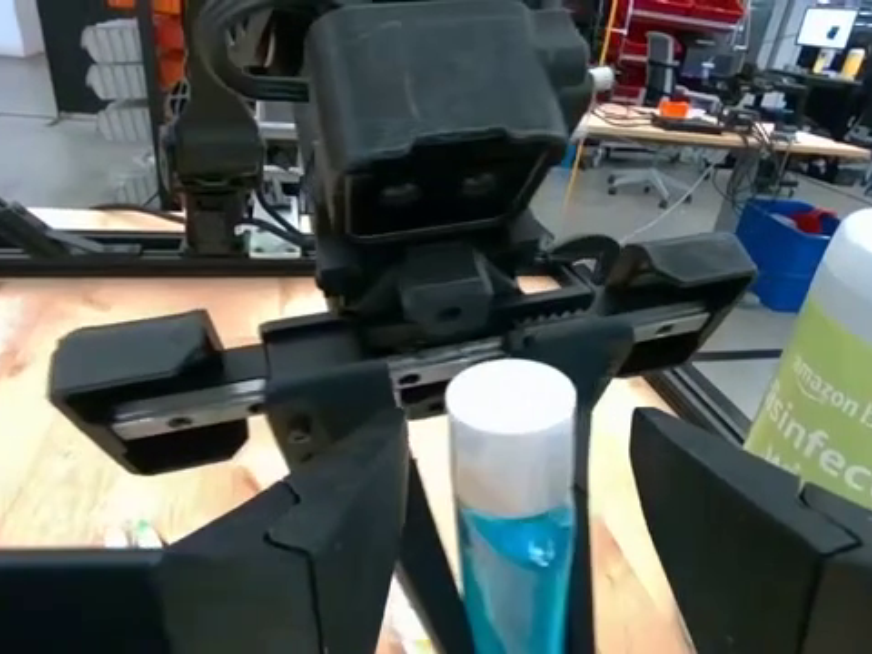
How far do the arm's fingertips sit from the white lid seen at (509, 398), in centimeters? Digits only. 1.0
